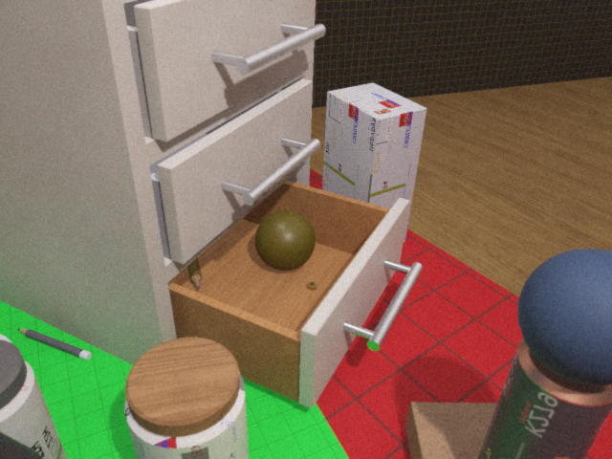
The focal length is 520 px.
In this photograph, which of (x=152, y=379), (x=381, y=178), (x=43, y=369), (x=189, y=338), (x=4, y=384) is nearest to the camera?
(x=4, y=384)

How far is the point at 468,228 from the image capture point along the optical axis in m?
2.237

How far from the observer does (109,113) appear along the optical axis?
33.0 cm

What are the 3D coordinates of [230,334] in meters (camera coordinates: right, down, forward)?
(-0.062, 0.087, 0.432)

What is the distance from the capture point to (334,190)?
0.647 m

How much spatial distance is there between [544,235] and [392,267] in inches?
75.70

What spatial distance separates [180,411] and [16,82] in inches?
9.74

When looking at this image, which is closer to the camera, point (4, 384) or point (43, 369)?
point (4, 384)

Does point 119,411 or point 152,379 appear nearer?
point 152,379

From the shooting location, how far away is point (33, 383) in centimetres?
33.4

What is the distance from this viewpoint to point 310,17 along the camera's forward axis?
486 mm

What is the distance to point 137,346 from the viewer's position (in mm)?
462

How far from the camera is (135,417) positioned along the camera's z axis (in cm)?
32.9

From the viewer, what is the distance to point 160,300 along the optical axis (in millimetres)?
418

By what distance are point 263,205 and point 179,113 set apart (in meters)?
0.280

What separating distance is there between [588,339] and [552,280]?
0.031 metres

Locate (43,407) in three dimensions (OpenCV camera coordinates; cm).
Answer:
(-17.4, 11.9, 34.8)

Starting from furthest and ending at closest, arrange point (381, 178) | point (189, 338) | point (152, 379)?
point (381, 178)
point (189, 338)
point (152, 379)

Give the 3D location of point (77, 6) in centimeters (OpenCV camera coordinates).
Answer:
(-13.0, -12.7, 29.8)

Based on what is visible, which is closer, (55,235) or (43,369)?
(55,235)

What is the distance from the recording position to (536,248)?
212.8cm

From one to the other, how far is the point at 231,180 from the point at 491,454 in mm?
280

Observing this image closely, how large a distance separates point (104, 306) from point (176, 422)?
6.85 inches
